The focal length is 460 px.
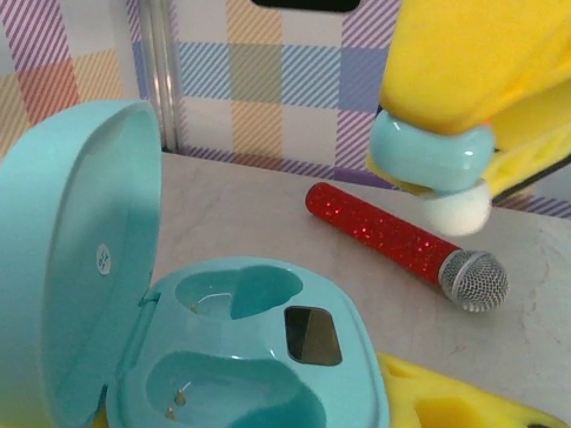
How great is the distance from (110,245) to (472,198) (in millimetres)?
69

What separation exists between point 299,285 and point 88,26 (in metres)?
0.637

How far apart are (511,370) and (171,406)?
1.138 feet

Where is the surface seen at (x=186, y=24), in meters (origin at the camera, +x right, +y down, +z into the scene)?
(-0.154, -0.297, 0.702)

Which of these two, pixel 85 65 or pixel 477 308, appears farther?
pixel 85 65

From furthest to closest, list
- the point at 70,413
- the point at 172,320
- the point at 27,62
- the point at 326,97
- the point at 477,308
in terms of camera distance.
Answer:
1. the point at 326,97
2. the point at 27,62
3. the point at 477,308
4. the point at 172,320
5. the point at 70,413

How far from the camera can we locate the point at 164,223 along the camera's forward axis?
533 mm

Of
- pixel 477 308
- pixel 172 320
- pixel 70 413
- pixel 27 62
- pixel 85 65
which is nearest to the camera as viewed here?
pixel 70 413

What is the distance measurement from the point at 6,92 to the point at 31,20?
0.303 feet

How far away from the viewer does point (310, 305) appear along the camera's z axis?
85mm

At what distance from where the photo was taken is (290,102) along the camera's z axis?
70.0 centimetres

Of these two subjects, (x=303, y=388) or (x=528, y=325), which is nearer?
(x=303, y=388)

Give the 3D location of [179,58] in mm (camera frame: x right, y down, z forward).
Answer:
(-172, -254, 733)

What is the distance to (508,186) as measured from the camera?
112mm

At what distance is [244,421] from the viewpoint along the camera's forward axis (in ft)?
0.212

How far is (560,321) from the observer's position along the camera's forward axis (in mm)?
396

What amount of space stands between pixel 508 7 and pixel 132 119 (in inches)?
2.44

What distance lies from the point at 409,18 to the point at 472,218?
41 millimetres

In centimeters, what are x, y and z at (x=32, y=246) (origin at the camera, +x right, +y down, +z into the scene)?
(-2.5, 0.3, 4.4)

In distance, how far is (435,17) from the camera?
0.076 m

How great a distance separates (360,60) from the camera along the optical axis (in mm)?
635

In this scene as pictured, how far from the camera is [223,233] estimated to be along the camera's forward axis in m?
0.515
